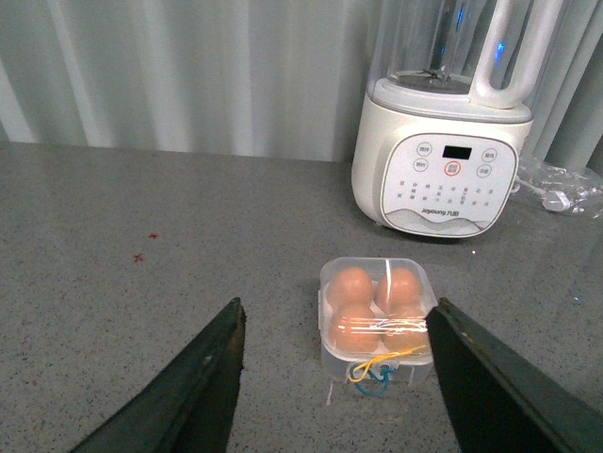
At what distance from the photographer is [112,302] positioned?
1.223 ft

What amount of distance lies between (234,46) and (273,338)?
50.1cm

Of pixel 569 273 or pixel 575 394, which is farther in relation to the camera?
pixel 569 273

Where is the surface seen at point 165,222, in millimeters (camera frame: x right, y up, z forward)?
(-184, 13, 510)

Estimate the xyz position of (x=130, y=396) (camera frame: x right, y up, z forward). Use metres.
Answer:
(-0.131, -0.126, 0.287)

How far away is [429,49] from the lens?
515 mm

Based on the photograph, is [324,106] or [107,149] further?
[107,149]

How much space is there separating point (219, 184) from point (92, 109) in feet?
0.974

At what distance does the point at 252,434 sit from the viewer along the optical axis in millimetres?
269

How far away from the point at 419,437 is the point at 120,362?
0.246m

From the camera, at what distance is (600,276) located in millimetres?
463

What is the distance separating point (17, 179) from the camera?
1.949 feet

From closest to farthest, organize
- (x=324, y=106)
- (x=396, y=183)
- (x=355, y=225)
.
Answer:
1. (x=396, y=183)
2. (x=355, y=225)
3. (x=324, y=106)

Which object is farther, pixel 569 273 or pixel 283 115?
pixel 283 115

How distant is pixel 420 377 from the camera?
1.012ft

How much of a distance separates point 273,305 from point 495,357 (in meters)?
0.318

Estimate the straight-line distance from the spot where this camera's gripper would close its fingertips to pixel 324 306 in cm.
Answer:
22.2

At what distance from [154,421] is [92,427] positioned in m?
0.264

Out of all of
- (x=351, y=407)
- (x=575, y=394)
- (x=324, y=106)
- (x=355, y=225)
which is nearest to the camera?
(x=351, y=407)

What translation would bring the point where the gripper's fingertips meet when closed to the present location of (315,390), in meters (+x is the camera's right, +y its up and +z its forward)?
(0.002, -0.106, 0.201)

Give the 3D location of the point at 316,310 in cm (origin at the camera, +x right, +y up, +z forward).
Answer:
(1.5, -7.9, 37.9)

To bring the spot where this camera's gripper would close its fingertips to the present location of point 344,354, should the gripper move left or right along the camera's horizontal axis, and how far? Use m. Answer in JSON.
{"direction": "right", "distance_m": 0.025}

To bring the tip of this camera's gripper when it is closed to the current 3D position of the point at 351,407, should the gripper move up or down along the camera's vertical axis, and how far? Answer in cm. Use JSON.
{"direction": "down", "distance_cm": 11.5}

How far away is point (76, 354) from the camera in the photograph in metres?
0.317

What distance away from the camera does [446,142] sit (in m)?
0.414

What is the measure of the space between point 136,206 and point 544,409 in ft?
1.834

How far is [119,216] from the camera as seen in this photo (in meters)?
0.516
